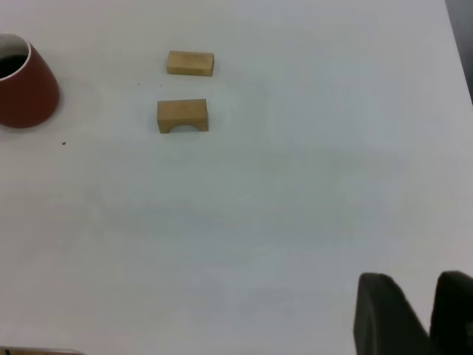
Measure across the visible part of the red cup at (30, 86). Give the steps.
Real span: about 10.1 cm
Endpoints: (30, 43), (30, 127)
Span in pixels = 127 - 43 = 84 px
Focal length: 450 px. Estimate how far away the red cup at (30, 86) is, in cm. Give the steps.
Distance from the camera = focal length * real span / span in pixels = 450 * 10.1 / 84 = 54.1 cm
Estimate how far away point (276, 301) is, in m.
0.46
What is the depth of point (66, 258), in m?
0.48
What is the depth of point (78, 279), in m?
0.47
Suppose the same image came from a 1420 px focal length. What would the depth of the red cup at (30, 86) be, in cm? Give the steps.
Distance from the camera = focal length * real span / span in pixels = 1420 * 10.1 / 84 = 170.7 cm
